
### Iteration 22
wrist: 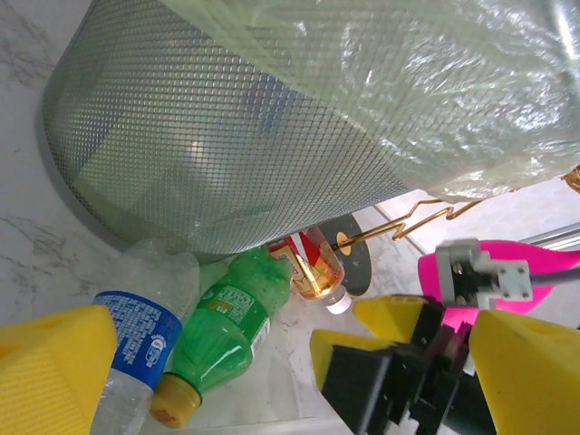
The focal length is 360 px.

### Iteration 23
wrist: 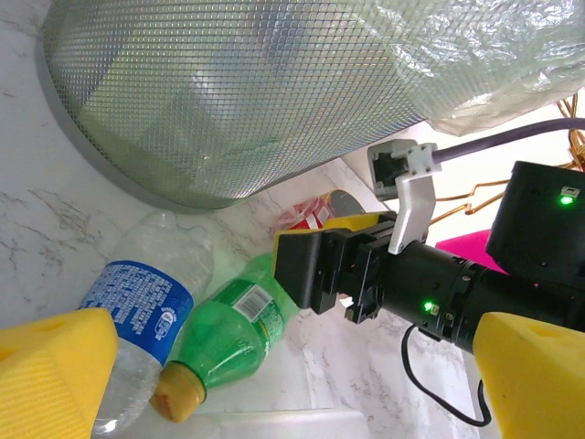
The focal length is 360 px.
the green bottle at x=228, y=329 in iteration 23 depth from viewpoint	236 millimetres
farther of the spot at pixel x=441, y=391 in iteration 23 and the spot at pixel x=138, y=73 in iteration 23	The spot at pixel x=441, y=391 in iteration 23
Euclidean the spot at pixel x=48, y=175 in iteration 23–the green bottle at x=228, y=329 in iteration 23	153 millimetres
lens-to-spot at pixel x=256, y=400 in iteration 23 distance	295 millimetres
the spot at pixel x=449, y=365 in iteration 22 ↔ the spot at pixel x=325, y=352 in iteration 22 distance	74 millimetres
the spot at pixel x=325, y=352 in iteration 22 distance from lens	230 millimetres
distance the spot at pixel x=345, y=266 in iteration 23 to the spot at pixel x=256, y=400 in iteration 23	146 millimetres
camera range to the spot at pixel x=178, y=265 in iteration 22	244 millimetres
